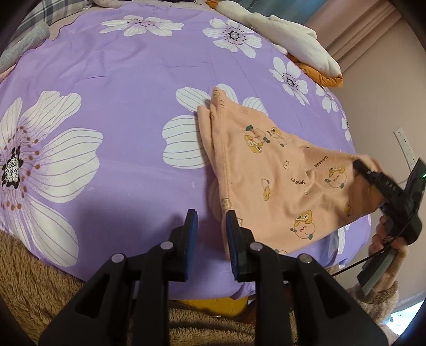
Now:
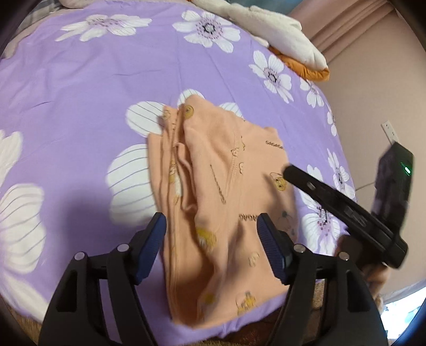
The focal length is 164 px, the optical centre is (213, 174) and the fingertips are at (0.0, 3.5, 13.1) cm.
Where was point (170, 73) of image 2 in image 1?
[204, 69]
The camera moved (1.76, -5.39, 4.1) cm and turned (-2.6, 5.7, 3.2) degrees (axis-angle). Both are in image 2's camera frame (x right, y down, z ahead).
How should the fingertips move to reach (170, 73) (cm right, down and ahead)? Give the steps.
In image 1: (204, 69)
Lens distortion: too large to triangulate
Estimated depth ~ 23.0 cm
Right of the camera ~ -7.3 cm
Down from the camera ~ -16.8 cm
From the fingertips = (right, down, depth) - fingertips = (-7.3, -16.8, 23.0) - (0.0, 3.5, 13.1) = (-7.3, -20.3, 9.9) cm
If I closed now, would that point be between the fingertips? no
